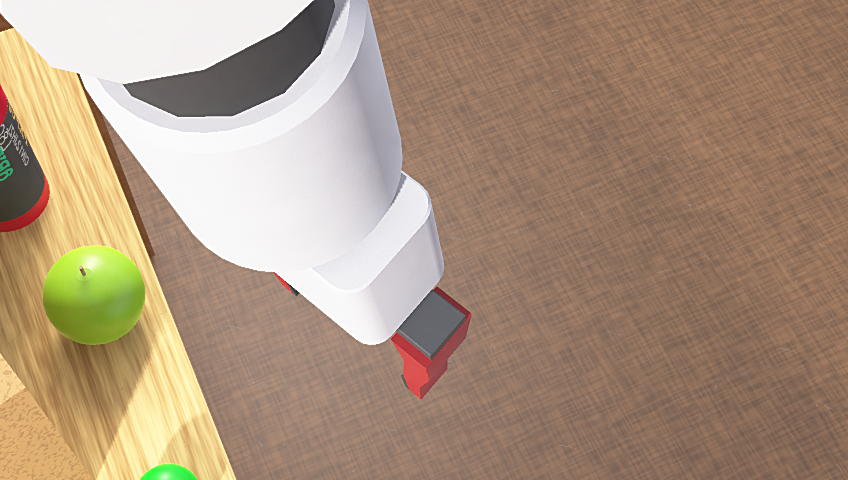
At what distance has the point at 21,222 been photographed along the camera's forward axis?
88.9cm

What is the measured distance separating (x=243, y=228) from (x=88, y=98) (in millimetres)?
1197

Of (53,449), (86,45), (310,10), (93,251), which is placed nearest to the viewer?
(86,45)

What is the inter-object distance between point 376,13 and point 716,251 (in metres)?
0.657

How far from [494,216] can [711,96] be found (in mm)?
405

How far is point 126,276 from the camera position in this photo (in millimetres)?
819

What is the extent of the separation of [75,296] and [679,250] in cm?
114.9

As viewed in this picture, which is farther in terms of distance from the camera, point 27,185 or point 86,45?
point 27,185

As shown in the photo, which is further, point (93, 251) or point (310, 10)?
point (93, 251)

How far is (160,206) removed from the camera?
180.6 cm

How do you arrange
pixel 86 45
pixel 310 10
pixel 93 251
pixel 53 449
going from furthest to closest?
pixel 93 251
pixel 53 449
pixel 310 10
pixel 86 45

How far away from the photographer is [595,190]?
1.831 m

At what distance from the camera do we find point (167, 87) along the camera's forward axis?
229 millimetres

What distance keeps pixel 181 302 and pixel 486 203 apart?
0.463 metres

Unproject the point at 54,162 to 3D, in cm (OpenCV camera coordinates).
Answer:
(-27.6, -5.8, 92.1)

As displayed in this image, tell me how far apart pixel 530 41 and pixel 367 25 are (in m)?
1.738

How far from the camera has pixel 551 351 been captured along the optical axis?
5.604ft

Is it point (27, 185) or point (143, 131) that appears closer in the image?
point (143, 131)

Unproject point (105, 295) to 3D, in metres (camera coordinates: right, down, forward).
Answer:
(-0.208, 0.036, 0.807)

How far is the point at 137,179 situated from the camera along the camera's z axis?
1.827 meters

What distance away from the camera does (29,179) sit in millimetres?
865

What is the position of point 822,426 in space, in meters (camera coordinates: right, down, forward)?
(0.537, 0.251, 1.663)

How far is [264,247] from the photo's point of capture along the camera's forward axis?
11.55 inches
